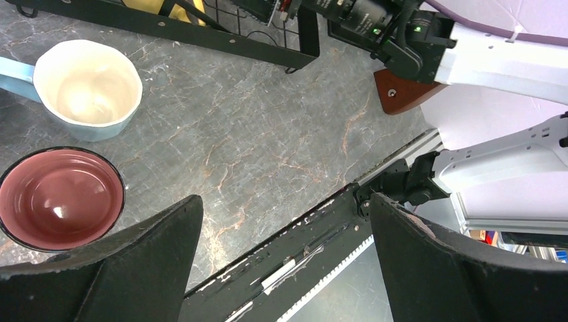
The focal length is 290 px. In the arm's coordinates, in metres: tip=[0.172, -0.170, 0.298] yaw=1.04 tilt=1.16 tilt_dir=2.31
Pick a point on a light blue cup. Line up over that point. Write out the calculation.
Light blue cup: pixel (86, 90)
Going straight down, the gripper lands at: (166, 210)
Offset right in the picture ≈ -0.103 m
Offset up in the picture ≈ 0.139 m
Picture right, in the arm's axes = (cos(yaw), sin(yaw)) = (cos(1.04), sin(1.04)) = (0.506, 0.862)
Picture up, in the arm's axes = (-sin(yaw), cos(yaw)) = (-0.862, 0.506)
Move = offset right * picture right + offset up * picture up = -0.103 * (0.506, 0.862) + 0.139 * (-0.862, 0.506) = (-0.172, -0.018) m
New position = tip + move = (0.172, -0.170) + (-0.172, -0.018) = (0.000, -0.188) m
Length of the move = sqrt((-0.172)^2 + (-0.018)^2) = 0.173 m
Lined up before moving (within 0.02 m)? 0.173 >= 0.02, so no
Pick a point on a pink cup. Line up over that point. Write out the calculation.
Pink cup: pixel (59, 200)
Going straight down, the gripper lands at: (166, 210)
Offset right in the picture ≈ -0.115 m
Offset up in the picture ≈ 0.010 m
Picture right, in the arm's axes = (cos(yaw), sin(yaw)) = (cos(1.04), sin(1.04)) = (0.506, 0.862)
Picture up, in the arm's axes = (-sin(yaw), cos(yaw)) = (-0.862, 0.506)
Move = offset right * picture right + offset up * picture up = -0.115 * (0.506, 0.862) + 0.010 * (-0.862, 0.506) = (-0.067, -0.094) m
New position = tip + move = (0.172, -0.170) + (-0.067, -0.094) = (0.105, -0.264) m
Length of the move = sqrt((-0.067)^2 + (-0.094)^2) = 0.115 m
Lined up before moving (within 0.02 m)? 0.115 >= 0.02, so no
